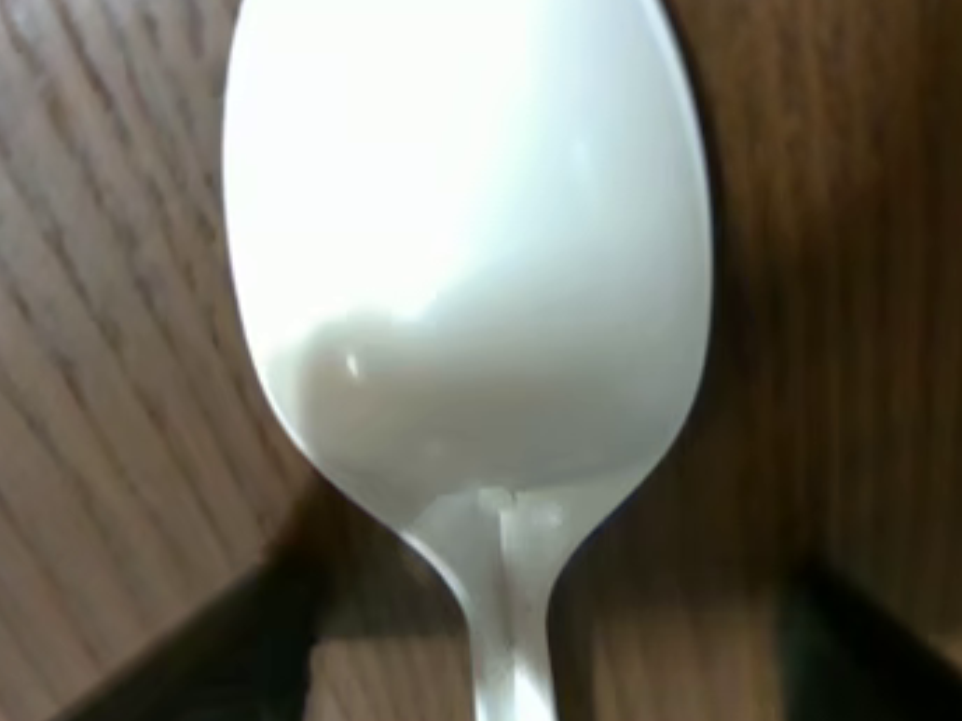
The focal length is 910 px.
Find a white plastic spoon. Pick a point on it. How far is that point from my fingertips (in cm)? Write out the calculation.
Where the fingertips would meet: at (522, 610), depth ≈ 9.5 cm
White plastic spoon: at (465, 205), depth ≈ 6.8 cm
Forward = object depth − fingertip depth = 6.8 − 9.5 = -2.7 cm
Right of the fingertips ≈ -0.4 cm
Down from the fingertips ≈ -4.0 cm
Straight-line distance = √(forward² + right² + down²) = √((-2.7)² + (-0.4)² + (-4.0)²) = 4.8 cm
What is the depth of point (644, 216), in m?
0.069
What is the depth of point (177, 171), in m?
0.070
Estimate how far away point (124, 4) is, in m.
0.064
